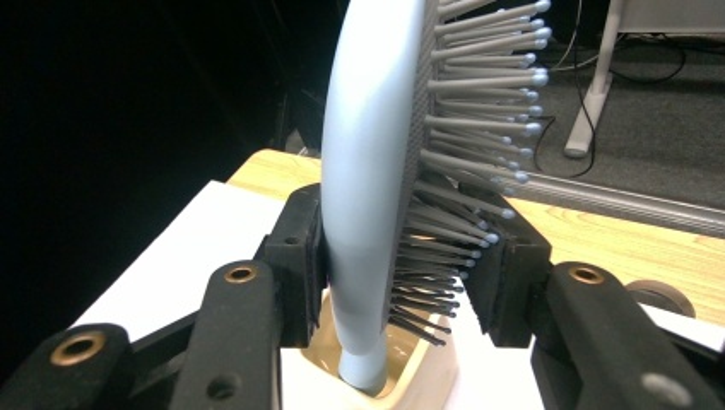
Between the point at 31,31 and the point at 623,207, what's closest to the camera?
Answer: the point at 31,31
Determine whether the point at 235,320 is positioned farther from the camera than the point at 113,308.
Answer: no
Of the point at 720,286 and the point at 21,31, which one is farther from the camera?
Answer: the point at 21,31
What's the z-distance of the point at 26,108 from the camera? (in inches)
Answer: 32.2 in
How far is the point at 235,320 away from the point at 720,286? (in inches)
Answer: 15.6 in
